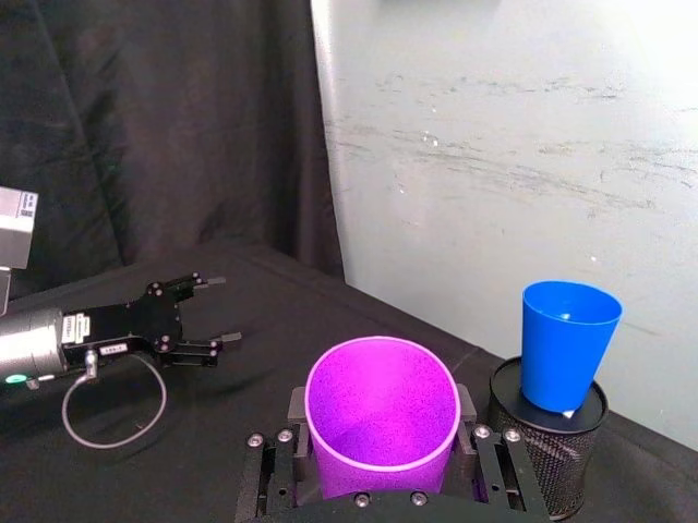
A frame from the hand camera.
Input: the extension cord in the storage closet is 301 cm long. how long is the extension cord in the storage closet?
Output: the extension cord is 301 cm long.
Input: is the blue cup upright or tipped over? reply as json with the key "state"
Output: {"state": "upright"}
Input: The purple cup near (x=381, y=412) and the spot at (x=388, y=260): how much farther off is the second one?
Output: 86 centimeters
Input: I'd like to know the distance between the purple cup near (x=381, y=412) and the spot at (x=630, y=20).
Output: 62 centimeters
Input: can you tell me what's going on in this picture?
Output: a gripper at the bottom of the view is holding a bright purple cup. to the right, a blue cup sits on top of a black mesh container, and another robot arm with an open black gripper reaches in from the left. there's a dark curtain and a scuffed pale wall behind them.
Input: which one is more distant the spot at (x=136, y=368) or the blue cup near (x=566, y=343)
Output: the spot at (x=136, y=368)
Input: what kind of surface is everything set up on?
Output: it's a flat surface covered in black cloth.
